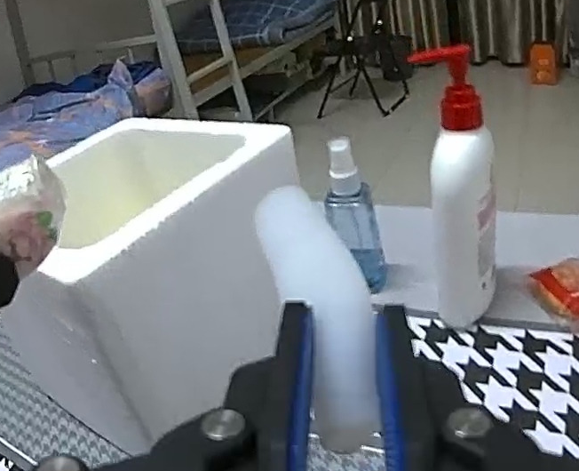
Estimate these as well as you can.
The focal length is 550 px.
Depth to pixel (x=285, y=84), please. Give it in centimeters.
330.7 cm

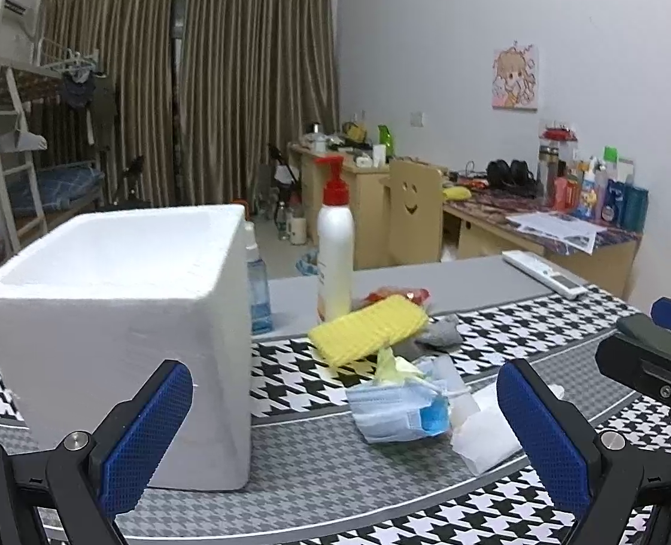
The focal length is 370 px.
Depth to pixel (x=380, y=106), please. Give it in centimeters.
268.5 cm

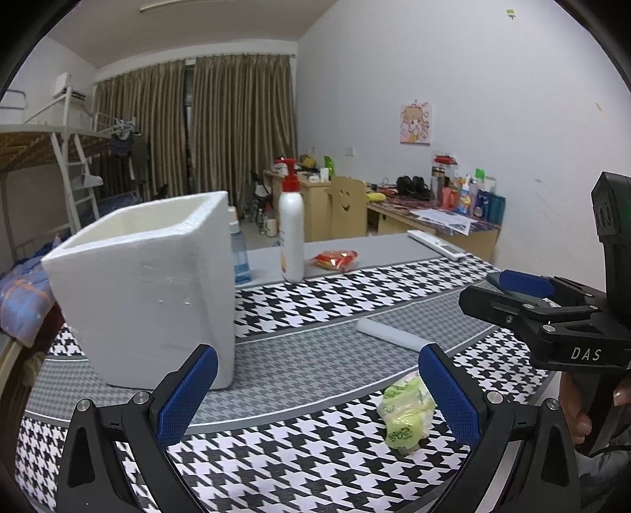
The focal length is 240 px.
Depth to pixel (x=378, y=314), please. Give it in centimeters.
33.1 cm

